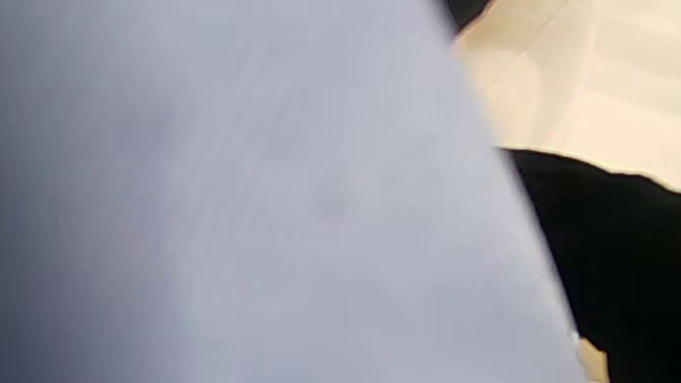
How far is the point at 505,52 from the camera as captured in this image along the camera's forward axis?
0.63m

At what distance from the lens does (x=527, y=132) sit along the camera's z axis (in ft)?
1.88

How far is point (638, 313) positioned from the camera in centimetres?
6.9

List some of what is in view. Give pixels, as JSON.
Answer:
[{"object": "cloth", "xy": [109, 299]}]

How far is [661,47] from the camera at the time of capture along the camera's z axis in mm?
610

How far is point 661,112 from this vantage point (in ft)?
1.86
